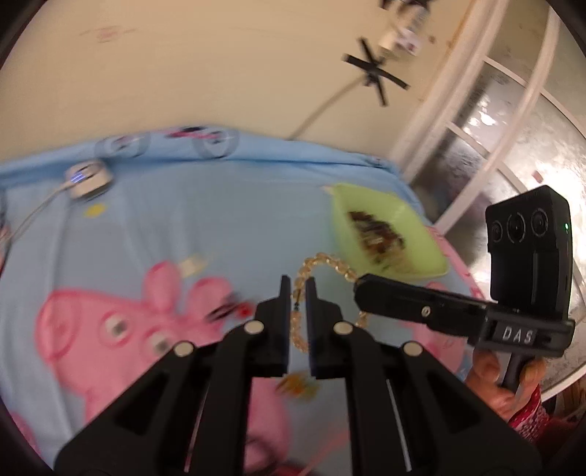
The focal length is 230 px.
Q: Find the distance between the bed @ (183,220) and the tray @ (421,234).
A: 0.357m.
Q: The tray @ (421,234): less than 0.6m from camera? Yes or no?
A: Yes.
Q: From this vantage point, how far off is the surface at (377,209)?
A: 0.372m.
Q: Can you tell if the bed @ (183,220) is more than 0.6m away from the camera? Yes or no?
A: No.
